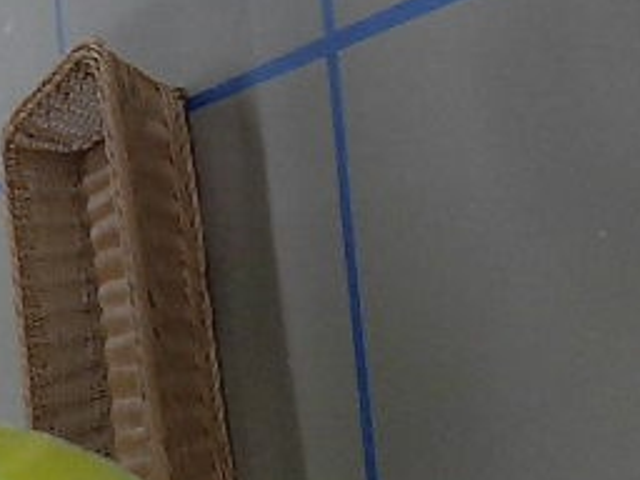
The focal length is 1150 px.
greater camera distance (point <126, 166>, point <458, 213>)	Point <126, 166>
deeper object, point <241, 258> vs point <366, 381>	Point <241, 258>
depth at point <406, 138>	21.7 inches
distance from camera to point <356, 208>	23.2 inches
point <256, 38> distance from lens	26.2 inches
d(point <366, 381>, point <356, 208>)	3.4 inches
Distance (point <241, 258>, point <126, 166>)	3.5 inches
